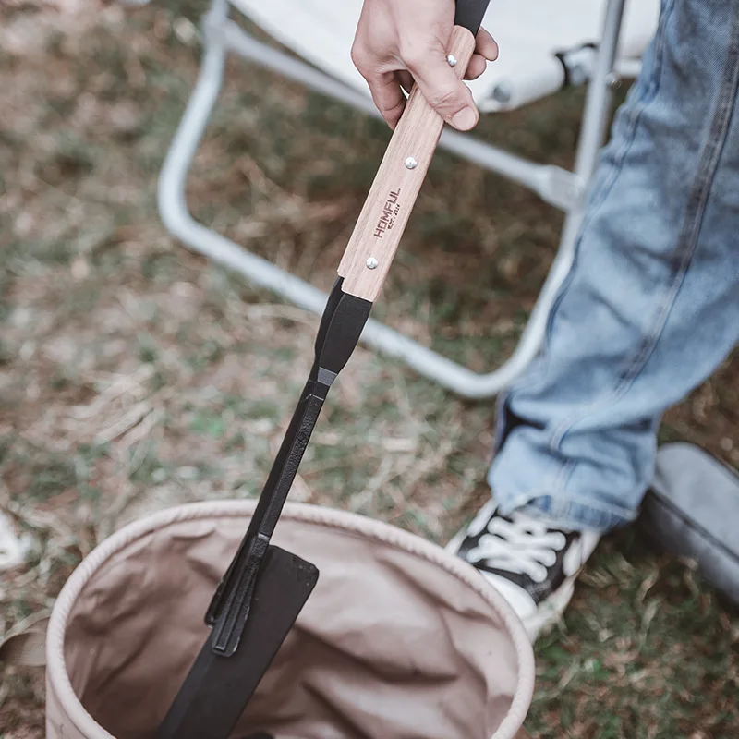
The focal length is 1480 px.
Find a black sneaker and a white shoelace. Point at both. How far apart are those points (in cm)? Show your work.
Black sneaker: pixel (526, 562), depth ≈ 143.1 cm
White shoelace: pixel (518, 546), depth ≈ 144.9 cm
Gap in the image plane ≈ 1.4 cm
Depth gap = 144.9 - 143.1 = 1.8 cm
Distance = sqrt(gap in the image plane^2 + depth gap^2) = sqrt(1.4^2 + 1.8^2) = 2.3 cm
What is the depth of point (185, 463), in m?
1.61
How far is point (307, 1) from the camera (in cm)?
171.3
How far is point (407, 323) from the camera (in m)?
1.86
